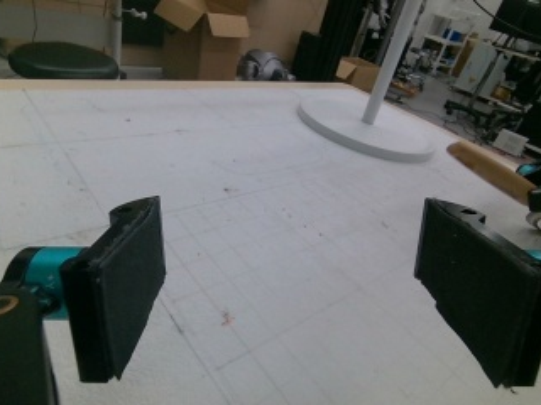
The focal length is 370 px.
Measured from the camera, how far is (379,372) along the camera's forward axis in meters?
0.20

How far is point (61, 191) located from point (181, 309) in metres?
0.14

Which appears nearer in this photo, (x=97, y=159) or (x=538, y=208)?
(x=97, y=159)

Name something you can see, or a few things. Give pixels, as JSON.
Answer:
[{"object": "handle", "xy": [489, 166]}]

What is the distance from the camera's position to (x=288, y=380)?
0.19 meters

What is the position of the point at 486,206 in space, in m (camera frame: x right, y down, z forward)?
(0.247, 0.005, 0.429)

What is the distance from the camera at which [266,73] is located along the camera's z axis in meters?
2.57

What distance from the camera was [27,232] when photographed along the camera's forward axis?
0.22 meters

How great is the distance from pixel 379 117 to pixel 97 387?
0.55 m

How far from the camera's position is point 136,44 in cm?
239.1

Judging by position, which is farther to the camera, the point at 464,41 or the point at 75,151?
the point at 464,41

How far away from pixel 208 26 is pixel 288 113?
1.79 metres

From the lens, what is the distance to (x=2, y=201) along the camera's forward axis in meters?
0.24

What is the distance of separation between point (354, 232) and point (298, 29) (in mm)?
3227

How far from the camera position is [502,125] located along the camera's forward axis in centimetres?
326.1

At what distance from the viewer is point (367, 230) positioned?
32.4cm

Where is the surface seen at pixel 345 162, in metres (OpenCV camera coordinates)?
(0.088, -0.047, 0.434)
